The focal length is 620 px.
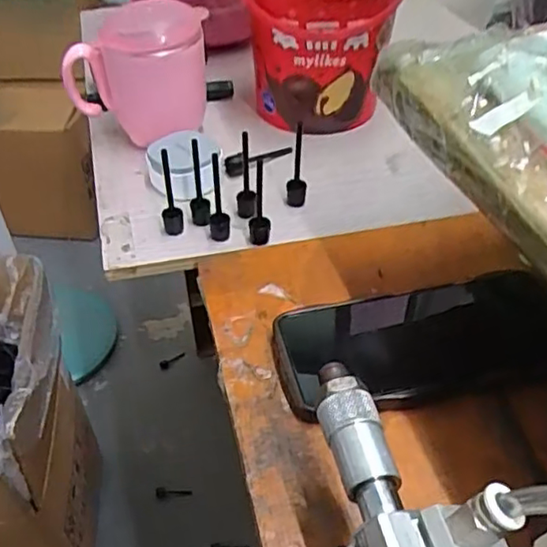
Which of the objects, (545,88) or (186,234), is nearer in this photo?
(545,88)

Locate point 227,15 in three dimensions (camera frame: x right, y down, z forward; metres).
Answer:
(-0.046, -0.242, 0.647)

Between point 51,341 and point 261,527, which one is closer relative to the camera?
point 261,527

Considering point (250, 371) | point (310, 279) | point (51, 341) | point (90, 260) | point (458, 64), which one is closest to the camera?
point (458, 64)

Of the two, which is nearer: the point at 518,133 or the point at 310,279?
the point at 518,133

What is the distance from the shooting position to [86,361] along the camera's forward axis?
1.481 meters

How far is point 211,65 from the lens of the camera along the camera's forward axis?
0.693 metres

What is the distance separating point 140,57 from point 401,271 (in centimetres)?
25.1

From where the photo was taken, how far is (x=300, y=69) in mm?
528

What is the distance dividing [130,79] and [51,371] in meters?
0.358

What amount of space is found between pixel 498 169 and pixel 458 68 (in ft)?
0.245

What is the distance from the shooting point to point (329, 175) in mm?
519

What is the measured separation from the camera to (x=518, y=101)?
0.930ft

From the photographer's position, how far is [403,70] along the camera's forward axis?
1.100 ft

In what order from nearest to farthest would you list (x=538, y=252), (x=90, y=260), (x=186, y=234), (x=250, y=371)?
(x=538, y=252), (x=250, y=371), (x=186, y=234), (x=90, y=260)

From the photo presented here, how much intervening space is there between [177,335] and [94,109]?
0.879 m

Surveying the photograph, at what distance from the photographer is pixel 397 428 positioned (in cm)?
32.4

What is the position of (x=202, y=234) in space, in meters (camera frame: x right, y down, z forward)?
(-0.053, -0.026, 0.462)

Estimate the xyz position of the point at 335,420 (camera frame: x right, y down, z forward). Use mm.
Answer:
(24, 60, 245)

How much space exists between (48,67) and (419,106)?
4.115ft

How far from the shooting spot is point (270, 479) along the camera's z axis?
11.92 inches

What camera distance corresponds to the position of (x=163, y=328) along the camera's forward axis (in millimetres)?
1392

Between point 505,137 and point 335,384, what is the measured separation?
12.3 cm
